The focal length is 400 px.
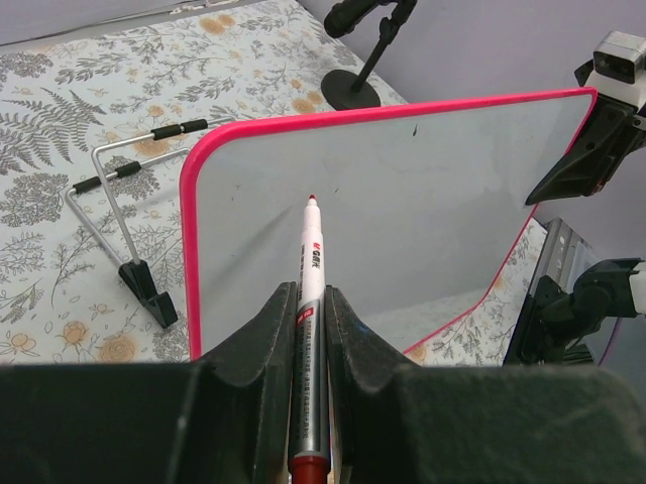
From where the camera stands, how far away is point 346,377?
0.218 feet

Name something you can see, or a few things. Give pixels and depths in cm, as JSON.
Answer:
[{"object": "whiteboard", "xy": [424, 202], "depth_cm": 29.7}, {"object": "slim marker", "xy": [311, 273], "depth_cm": 14.2}]

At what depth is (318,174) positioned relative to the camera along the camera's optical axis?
0.21m

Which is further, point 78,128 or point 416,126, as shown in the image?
point 78,128

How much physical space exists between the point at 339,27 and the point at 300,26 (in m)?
0.14

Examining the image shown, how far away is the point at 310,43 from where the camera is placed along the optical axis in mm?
743

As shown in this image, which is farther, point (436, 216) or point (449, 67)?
point (449, 67)

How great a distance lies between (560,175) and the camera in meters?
0.42

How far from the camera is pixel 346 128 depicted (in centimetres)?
20.4

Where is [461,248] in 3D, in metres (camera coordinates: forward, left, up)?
(0.401, -0.149, -0.003)

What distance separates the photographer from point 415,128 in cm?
23.8

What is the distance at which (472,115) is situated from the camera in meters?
0.27

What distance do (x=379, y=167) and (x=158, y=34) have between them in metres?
0.50

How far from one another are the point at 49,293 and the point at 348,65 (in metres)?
0.64

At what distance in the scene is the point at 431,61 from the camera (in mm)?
772

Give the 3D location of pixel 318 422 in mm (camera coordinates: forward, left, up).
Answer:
(89, -1, -40)

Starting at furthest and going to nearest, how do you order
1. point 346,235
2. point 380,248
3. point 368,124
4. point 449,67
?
point 449,67, point 380,248, point 346,235, point 368,124

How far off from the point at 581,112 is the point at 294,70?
0.45m
